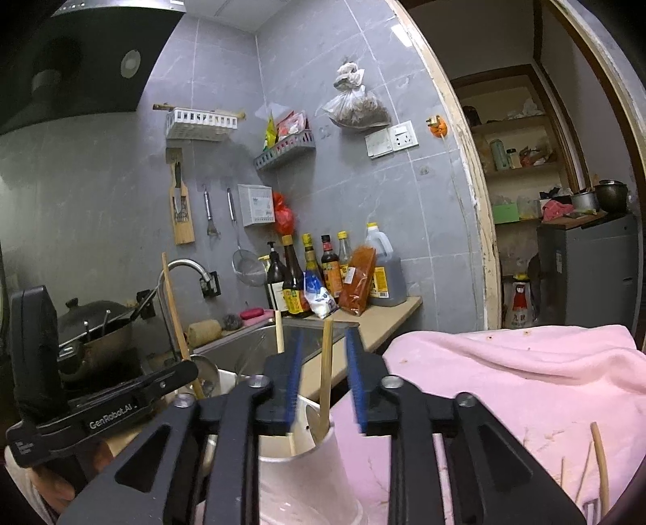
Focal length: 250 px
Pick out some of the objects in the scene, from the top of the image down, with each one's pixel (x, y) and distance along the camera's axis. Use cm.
white plastic basket: [181, 123], 60.3 cm
wooden cutting board: [183, 230], 71.2 cm
metal strainer: [247, 268], 89.3 cm
brown packaged food bag: [357, 281], 72.0 cm
large plastic jug: [388, 288], 70.3 cm

